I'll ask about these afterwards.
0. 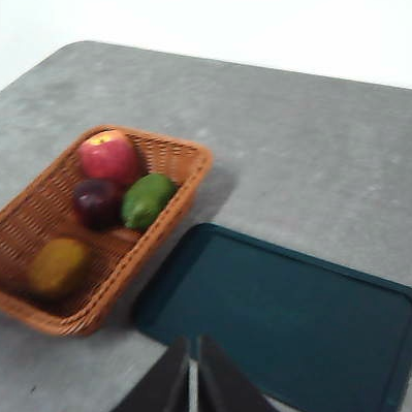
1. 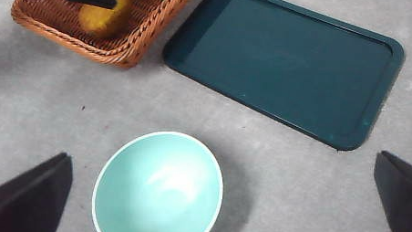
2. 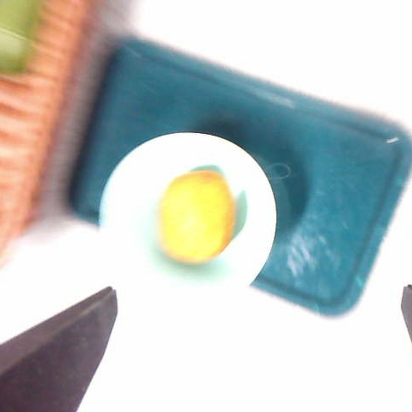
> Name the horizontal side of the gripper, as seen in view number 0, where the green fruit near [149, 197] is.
left
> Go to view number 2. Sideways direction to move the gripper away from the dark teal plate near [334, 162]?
left
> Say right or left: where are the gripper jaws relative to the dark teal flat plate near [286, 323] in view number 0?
left
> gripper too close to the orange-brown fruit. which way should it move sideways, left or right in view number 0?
right
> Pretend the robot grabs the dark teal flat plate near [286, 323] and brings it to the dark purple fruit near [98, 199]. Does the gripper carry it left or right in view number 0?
left
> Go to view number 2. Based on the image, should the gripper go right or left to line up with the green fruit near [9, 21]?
left
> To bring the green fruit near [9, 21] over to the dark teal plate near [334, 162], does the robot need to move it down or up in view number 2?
down
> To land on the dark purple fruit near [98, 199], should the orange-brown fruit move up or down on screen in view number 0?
up
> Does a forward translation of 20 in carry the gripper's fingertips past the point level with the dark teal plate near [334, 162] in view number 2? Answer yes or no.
yes
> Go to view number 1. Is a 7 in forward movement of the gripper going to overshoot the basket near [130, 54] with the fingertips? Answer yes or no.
no
